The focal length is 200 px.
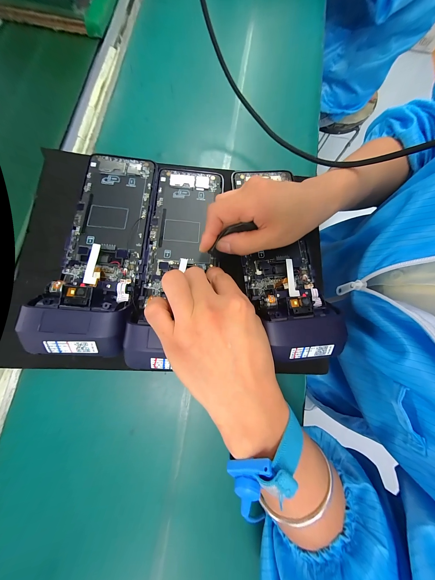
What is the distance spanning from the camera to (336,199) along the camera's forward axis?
0.618 ft

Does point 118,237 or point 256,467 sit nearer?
point 256,467

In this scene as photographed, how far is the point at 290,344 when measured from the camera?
16.9 centimetres

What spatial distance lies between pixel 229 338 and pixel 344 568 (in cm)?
16.5

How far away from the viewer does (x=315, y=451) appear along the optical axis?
162 mm

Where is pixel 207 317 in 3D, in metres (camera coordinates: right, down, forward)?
(-0.007, 0.018, 0.132)

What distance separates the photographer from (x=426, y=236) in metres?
0.164

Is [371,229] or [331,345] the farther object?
[371,229]

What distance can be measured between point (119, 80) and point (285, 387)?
48.2 centimetres

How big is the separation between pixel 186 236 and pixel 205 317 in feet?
0.405

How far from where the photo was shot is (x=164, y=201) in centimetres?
22.9

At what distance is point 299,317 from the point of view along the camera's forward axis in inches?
6.97

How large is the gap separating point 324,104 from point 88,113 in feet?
2.126

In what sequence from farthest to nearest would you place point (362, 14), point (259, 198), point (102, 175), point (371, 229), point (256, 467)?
point (362, 14) > point (102, 175) > point (371, 229) > point (259, 198) > point (256, 467)

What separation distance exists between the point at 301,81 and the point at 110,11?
1.736 feet

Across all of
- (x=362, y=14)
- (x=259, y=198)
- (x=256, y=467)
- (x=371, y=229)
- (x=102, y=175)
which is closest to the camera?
(x=256, y=467)

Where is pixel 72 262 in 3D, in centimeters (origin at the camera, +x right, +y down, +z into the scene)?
(-14.9, -2.9, 20.1)

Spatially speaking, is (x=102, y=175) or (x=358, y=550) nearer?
(x=358, y=550)

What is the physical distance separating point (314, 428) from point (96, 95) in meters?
0.498

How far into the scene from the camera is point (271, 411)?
13.6cm

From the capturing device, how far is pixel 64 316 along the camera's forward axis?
15.5 centimetres

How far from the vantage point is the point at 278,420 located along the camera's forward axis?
13.6 cm

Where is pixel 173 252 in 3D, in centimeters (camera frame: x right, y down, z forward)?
(-4.9, -4.2, 21.7)
